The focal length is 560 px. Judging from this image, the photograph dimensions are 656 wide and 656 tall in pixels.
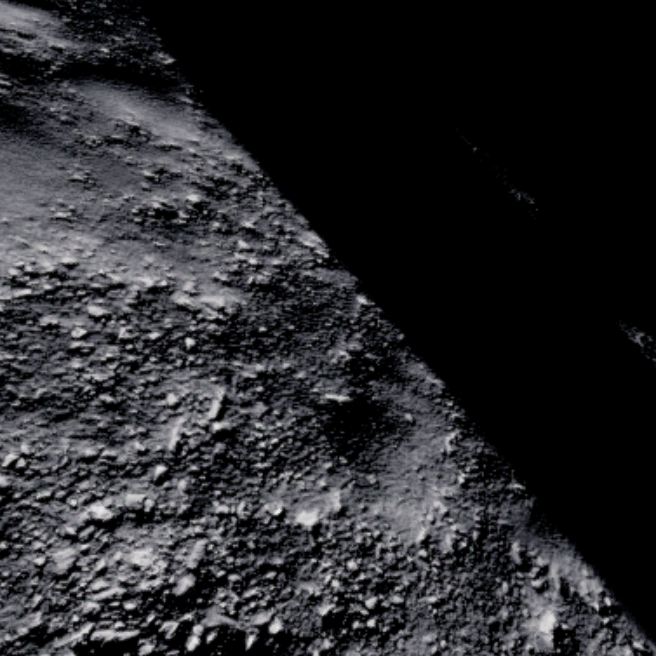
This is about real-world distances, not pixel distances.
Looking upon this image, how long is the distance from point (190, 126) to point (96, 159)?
105 cm

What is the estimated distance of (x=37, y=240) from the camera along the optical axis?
2242 mm

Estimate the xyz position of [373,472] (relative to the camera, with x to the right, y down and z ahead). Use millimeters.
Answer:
(175, 598, 2320)

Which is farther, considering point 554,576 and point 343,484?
point 554,576

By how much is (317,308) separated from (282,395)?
2.38 ft

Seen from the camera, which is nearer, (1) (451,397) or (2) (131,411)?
(2) (131,411)

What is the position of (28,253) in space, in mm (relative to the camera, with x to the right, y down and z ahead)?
(-1231, -306, 2165)

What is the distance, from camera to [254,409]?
2218 mm

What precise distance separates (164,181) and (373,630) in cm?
247

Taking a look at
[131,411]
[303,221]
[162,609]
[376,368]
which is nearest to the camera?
[162,609]

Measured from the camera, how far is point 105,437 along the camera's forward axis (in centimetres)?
178

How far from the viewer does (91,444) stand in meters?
1.73

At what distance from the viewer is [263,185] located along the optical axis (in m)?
3.70

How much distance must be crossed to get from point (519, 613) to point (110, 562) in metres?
1.57

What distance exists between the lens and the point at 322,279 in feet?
10.5

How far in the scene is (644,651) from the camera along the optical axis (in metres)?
2.42

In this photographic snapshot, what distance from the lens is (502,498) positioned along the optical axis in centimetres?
264

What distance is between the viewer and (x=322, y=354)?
2705 millimetres

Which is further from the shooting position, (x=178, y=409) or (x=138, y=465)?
(x=178, y=409)

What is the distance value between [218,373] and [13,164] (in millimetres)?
1457

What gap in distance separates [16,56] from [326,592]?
353 centimetres

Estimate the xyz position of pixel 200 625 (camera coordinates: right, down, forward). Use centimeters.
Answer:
(-36, 85, 153)

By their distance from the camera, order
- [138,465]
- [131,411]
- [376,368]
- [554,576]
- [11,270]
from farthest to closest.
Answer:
[376,368]
[554,576]
[11,270]
[131,411]
[138,465]
